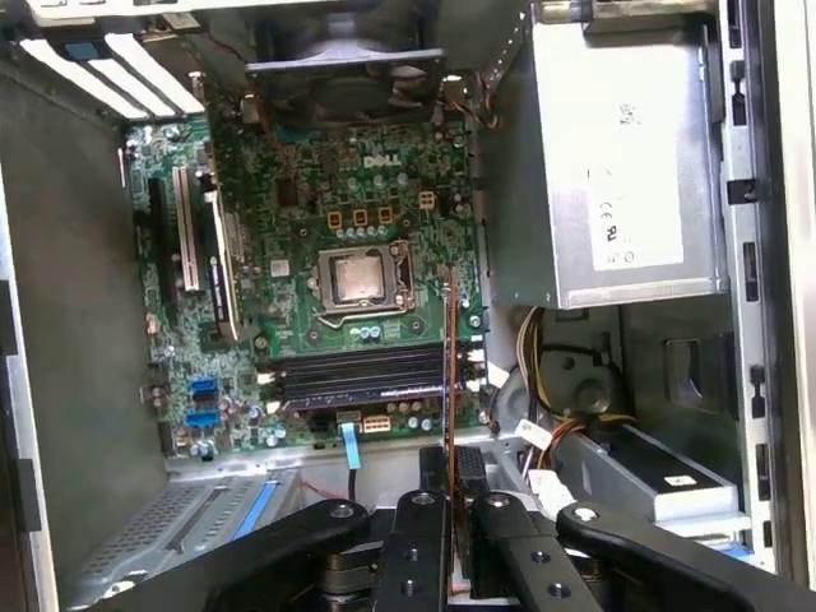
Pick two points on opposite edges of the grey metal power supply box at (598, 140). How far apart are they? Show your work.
Real size ≈ 12.2 cm
Endpoints: (591, 34), (610, 302)
Apparent size = √((610 - 591)² + (302 - 34)²) = 269 px
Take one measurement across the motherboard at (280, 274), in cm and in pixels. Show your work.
Real size ≈ 24.3 cm
Endpoints: (144, 284), (477, 260)
Apparent size = √((477 - 144)² + (284 - 260)²) = 334 px
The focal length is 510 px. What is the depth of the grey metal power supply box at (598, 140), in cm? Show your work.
Distance from the camera = focal length · real size / apparent size = 510 · 12.2 / 269 = 23.1 cm
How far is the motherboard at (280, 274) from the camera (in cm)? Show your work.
Distance from the camera = focal length · real size / apparent size = 510 · 24.3 / 334 = 37.1 cm
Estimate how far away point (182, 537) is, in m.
0.284
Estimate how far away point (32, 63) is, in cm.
26.4
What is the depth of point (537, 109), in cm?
23.1
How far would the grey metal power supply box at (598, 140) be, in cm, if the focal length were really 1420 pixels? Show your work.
Distance from the camera = focal length · real size / apparent size = 1420 · 12.2 / 269 = 64.4 cm
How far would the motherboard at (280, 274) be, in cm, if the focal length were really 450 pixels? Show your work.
Distance from the camera = focal length · real size / apparent size = 450 · 24.3 / 334 = 32.7 cm
